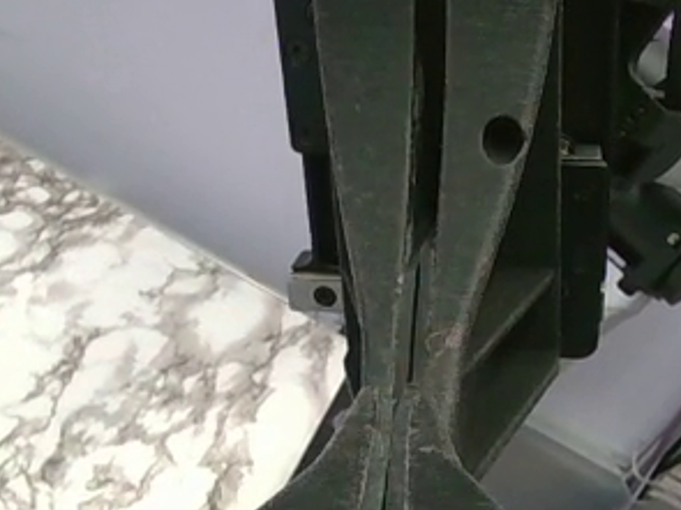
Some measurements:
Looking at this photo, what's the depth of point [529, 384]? ~20.0 cm
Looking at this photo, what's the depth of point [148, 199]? ~97.3 cm
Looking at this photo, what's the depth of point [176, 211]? ~97.0 cm
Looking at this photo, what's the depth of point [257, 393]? ~81.2 cm
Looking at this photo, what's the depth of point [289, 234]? ~93.9 cm
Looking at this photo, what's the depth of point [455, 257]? ~16.7 cm
